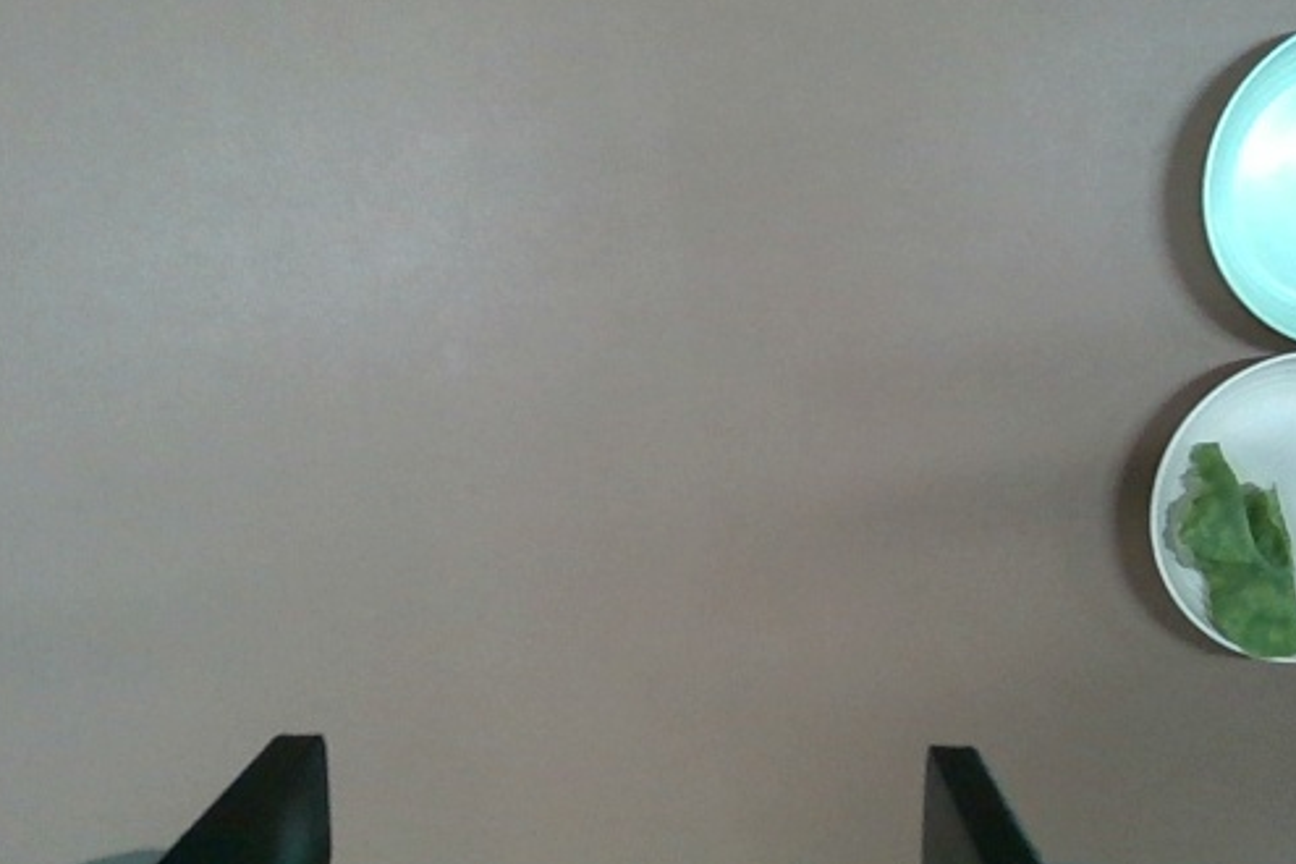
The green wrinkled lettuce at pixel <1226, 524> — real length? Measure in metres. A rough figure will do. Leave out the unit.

0.14

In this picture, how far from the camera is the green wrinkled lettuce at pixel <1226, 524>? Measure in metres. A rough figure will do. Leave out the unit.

0.62

